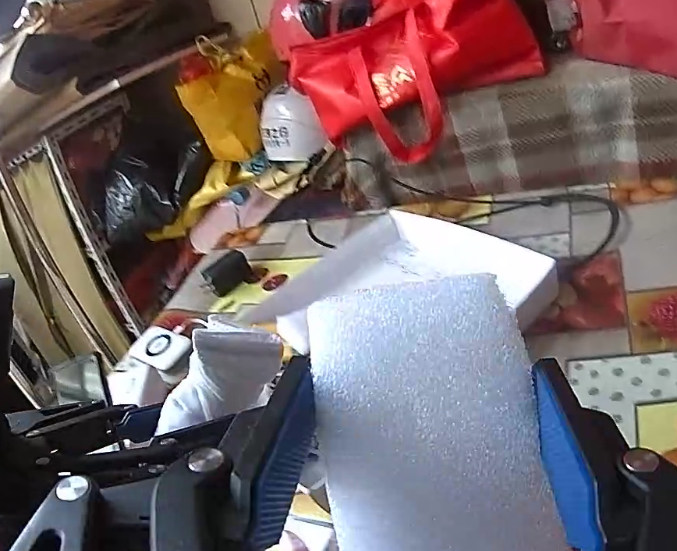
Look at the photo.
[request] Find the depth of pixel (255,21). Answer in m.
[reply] 1.087 m
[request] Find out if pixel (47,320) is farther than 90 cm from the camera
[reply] Yes
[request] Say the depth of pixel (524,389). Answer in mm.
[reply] 115 mm
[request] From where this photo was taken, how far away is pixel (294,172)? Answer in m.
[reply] 0.972 m
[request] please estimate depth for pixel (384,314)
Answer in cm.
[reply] 13.2 cm
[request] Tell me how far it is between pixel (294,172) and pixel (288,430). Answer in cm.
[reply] 90.4 cm
